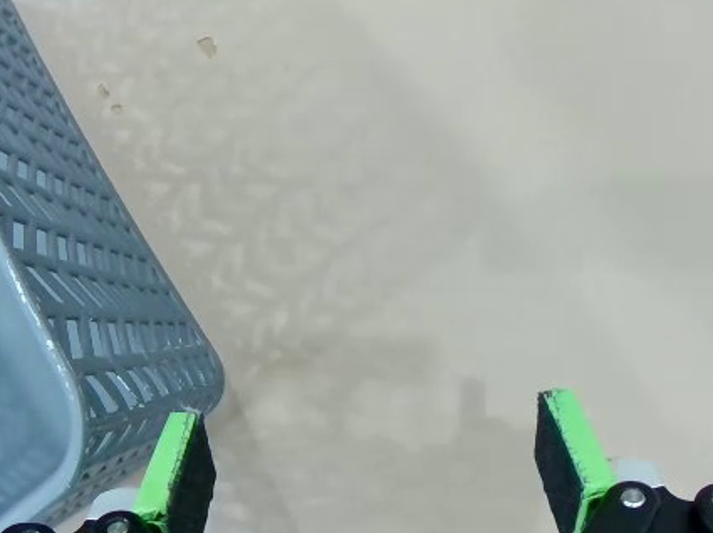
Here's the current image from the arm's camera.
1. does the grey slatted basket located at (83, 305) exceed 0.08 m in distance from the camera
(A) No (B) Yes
B
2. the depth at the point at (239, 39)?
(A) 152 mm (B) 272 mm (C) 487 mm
B
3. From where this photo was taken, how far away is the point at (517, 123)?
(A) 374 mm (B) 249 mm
B
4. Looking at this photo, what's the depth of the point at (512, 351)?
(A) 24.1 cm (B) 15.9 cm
A
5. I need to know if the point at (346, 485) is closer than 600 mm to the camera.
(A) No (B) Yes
B
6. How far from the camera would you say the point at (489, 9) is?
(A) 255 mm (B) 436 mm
A
